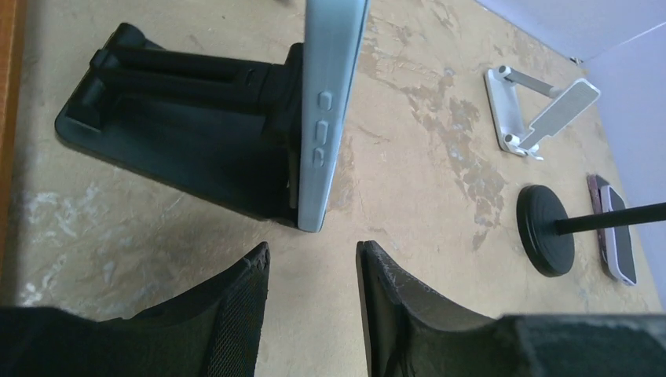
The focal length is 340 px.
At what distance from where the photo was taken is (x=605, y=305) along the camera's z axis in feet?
1.571

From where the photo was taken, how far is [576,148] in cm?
57.6

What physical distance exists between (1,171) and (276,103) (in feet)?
0.331

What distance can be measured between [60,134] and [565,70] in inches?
30.87

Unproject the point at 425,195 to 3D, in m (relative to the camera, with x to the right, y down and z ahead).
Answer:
(0.077, 0.004, 0.298)

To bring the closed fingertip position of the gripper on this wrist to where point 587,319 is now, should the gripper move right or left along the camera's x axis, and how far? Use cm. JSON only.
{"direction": "right", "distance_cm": 3.3}

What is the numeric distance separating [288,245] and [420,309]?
0.140 meters

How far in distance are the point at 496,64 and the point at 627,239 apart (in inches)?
14.18

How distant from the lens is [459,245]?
30.9 centimetres

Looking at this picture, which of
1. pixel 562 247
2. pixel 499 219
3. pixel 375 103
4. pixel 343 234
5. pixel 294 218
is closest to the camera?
pixel 294 218

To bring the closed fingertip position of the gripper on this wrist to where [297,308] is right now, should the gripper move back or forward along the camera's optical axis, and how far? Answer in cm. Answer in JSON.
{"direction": "forward", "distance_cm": 5.3}

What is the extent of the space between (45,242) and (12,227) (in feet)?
0.041

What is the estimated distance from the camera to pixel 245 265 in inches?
4.52

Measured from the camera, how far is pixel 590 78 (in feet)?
2.535

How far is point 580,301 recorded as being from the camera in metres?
0.434

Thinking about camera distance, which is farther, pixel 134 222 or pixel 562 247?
pixel 562 247

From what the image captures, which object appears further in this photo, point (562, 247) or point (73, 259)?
point (562, 247)

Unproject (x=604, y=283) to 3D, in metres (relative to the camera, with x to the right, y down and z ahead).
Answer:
(0.396, 0.137, 0.496)

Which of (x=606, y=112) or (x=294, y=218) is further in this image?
(x=606, y=112)

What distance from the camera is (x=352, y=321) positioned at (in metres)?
0.222

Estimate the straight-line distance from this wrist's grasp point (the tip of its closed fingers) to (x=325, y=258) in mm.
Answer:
76

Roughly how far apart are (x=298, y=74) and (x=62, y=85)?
11.8 cm

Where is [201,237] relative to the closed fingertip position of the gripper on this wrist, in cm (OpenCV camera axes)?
(-6.5, -0.1, 3.1)

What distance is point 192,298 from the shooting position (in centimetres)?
8.8

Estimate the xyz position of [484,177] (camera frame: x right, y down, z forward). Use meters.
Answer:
(0.161, -0.016, 0.369)

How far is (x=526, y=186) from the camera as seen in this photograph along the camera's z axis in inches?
16.63

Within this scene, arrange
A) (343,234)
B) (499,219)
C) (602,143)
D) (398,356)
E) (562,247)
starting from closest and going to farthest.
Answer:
(398,356)
(343,234)
(499,219)
(562,247)
(602,143)
